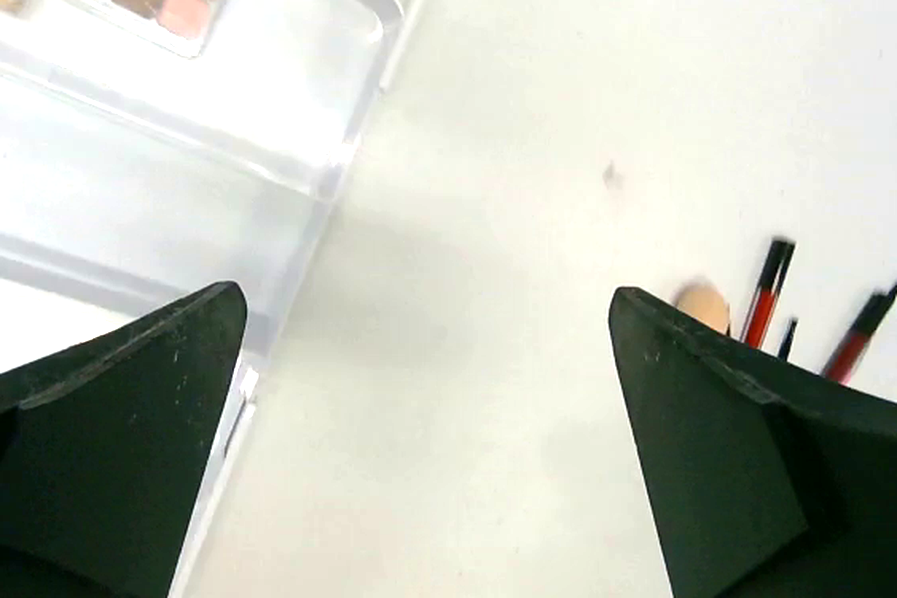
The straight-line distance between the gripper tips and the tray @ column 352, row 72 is 8 inches.
